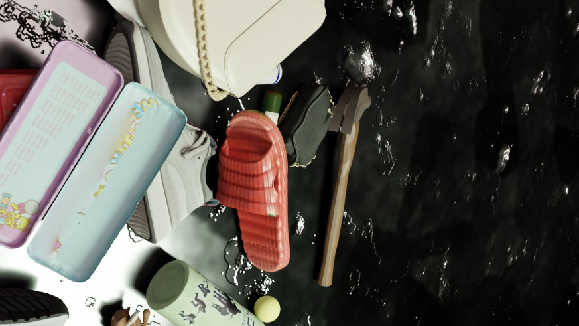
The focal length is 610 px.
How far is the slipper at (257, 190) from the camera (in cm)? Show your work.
Edge pixels: (250, 109), (254, 266)
Physical size across the view ~ 21.3 cm
Apparent size = sqrt((254 - 250)**2 + (266 - 109)**2) = 157 px
Distance = focal length * physical size / apparent size = 610 * 21.3 / 157 = 82.8 cm
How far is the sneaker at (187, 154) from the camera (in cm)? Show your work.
Edge pixels: (126, 19), (157, 243)
Physical size across the view ~ 27.3 cm
Apparent size = sqrt((157 - 126)**2 + (243 - 19)**2) = 226 px
Distance = focal length * physical size / apparent size = 610 * 27.3 / 226 = 73.7 cm
